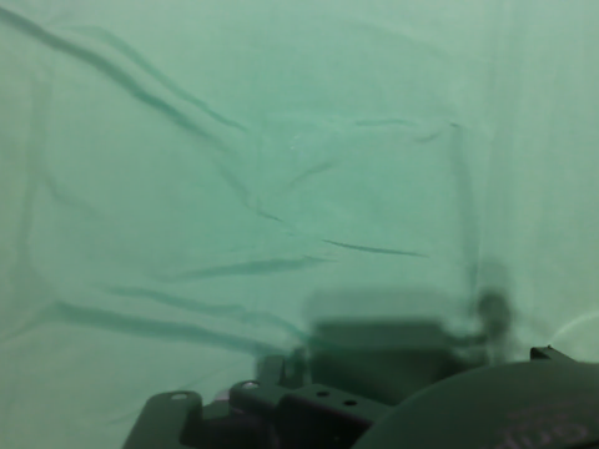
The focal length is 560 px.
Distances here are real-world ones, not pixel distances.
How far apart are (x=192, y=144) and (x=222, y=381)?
17.9 cm

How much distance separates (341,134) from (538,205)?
156mm

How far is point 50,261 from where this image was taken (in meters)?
0.428

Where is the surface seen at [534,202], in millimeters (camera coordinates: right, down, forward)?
(175, -16, 419)

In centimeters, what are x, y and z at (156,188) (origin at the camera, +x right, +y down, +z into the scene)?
(-10.7, -2.7, 42.5)

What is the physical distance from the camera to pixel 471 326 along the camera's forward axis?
16.62 inches

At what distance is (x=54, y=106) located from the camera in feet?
1.399

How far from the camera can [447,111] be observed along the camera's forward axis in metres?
0.419

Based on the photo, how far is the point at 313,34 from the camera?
421 millimetres

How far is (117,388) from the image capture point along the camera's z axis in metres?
0.428

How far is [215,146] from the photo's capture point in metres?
0.424

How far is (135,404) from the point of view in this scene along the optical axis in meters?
0.428

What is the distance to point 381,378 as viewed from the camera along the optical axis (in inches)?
16.69

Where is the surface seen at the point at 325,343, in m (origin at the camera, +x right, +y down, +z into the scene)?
(0.019, 0.090, 0.424)

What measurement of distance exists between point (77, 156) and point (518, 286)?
0.344 metres

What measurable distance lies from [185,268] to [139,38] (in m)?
0.176

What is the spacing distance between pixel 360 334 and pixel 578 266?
170mm

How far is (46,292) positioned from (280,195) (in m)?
0.190
